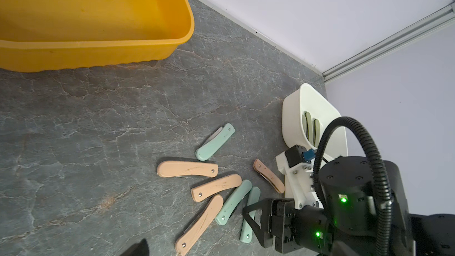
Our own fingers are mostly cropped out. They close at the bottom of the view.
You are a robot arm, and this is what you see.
Laterally, the black ribbed hose seen at [379, 181] lies away from the gripper tips by 0.113 metres right.
The side-to-side move that centers the gripper on the yellow box seen at [36, 27] is 0.226 metres left.
On the wrist cam picture, the yellow box seen at [36, 27] is away from where the fingers aim, vertically, by 0.107 metres up.
